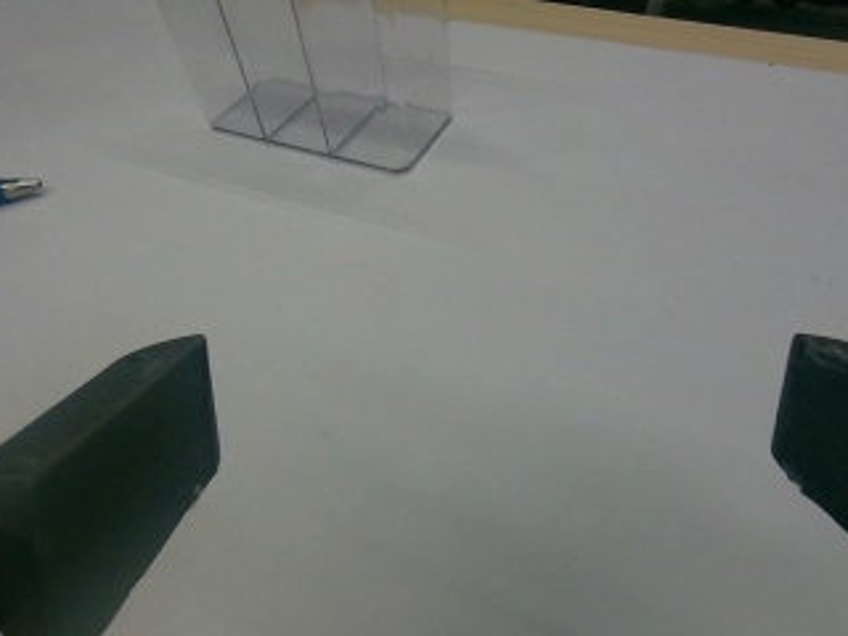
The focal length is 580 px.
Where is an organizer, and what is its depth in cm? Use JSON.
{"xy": [321, 72], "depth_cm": 25.3}
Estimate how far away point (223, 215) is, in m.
0.268
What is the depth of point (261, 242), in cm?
25.4
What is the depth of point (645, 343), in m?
0.207
